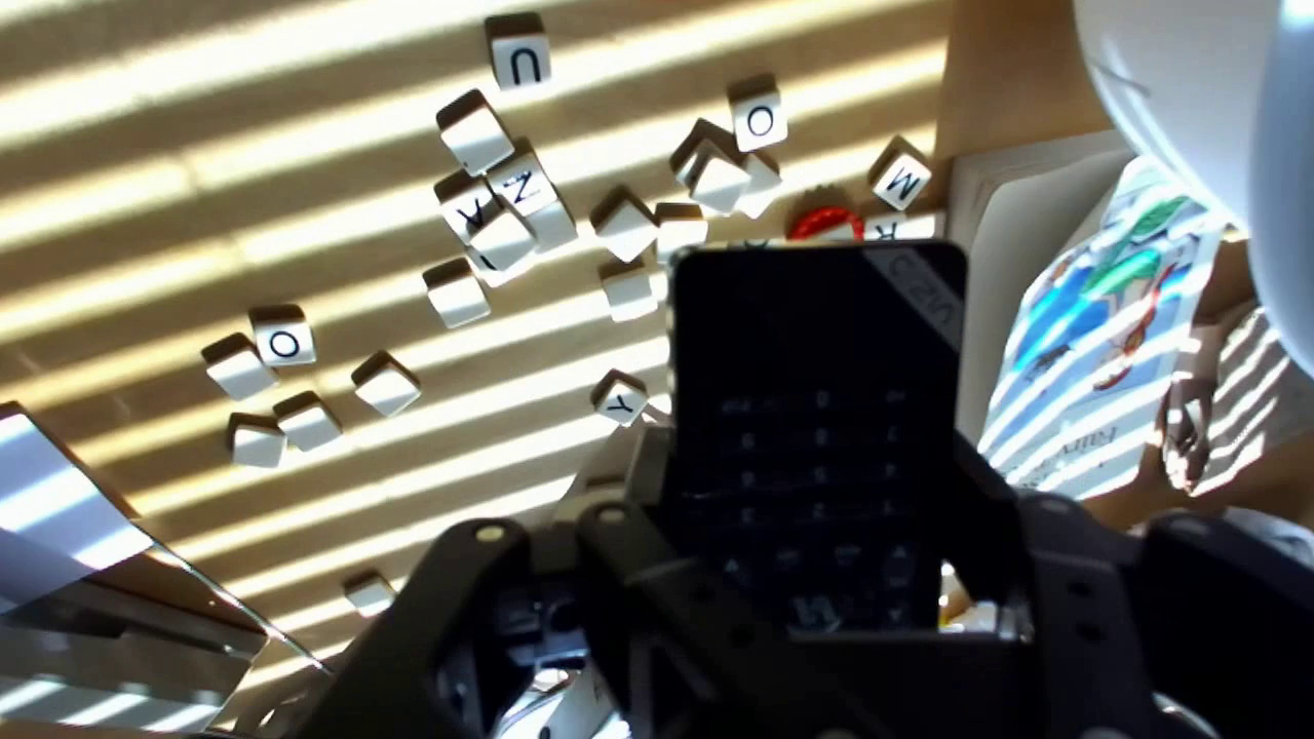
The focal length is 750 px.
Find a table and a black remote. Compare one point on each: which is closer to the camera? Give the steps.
Table: at (154, 236), depth: about 26.2 cm
Black remote: at (815, 327), depth: about 13.9 cm
Compare the depths: 13.9 < 26.2
Closer to the camera: black remote
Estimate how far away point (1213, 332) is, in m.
0.388
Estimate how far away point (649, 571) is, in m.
0.103
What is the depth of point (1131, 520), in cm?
48.9
